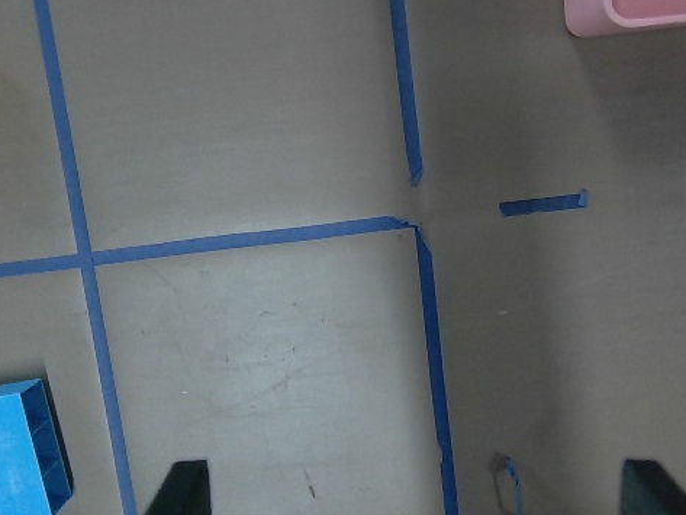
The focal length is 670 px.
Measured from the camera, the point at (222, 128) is 0.466m away.
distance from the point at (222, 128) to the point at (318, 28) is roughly 0.095m
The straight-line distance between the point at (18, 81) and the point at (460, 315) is 0.348m.
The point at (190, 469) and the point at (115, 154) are 0.372m apart.
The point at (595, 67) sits 0.447m from the camera.
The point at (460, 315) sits 0.483m from the camera.
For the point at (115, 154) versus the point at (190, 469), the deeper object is the point at (115, 154).
